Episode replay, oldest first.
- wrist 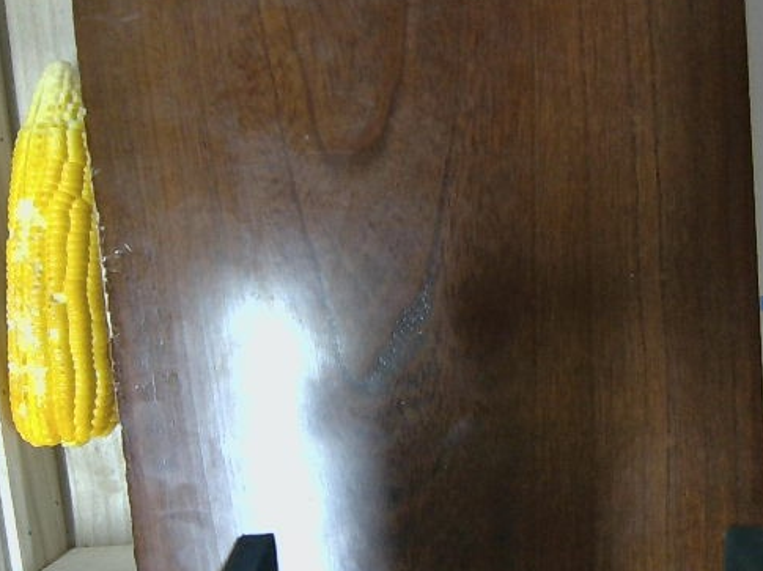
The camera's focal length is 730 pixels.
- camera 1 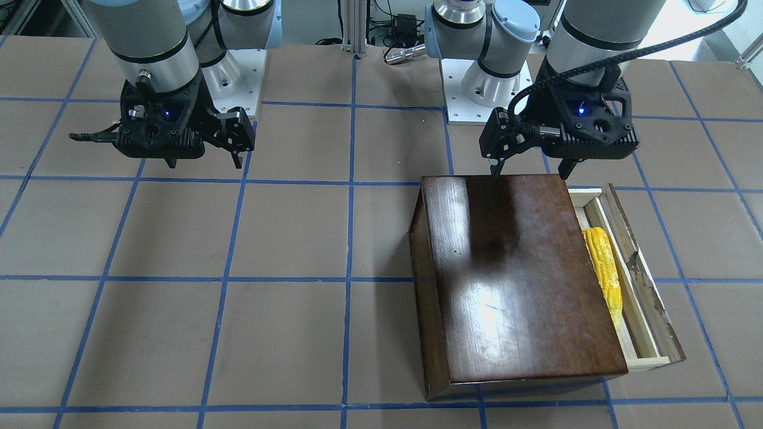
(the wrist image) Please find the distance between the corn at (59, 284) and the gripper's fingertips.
0.274 m

